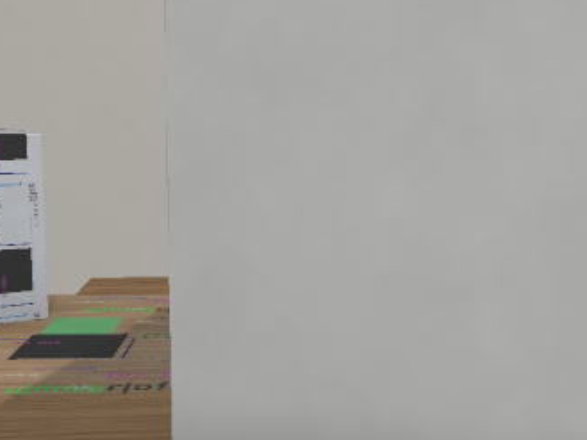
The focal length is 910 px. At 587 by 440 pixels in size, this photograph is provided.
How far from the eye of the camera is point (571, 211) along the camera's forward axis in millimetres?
421

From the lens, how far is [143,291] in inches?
35.49

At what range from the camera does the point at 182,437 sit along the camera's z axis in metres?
0.488

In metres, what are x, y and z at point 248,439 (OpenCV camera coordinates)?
(-0.023, 0.114, 0.479)

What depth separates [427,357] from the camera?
0.449 meters

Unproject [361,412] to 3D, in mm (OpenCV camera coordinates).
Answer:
(34, 98, 462)

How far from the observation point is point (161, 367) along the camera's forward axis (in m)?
0.655

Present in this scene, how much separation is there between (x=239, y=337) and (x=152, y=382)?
17.2 cm

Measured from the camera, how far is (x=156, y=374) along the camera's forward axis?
63.9cm

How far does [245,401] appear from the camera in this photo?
477 mm

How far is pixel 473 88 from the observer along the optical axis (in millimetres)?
426

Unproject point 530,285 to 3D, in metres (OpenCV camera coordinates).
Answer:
(0.115, 0.032, 0.431)

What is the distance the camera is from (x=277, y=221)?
1.506 feet
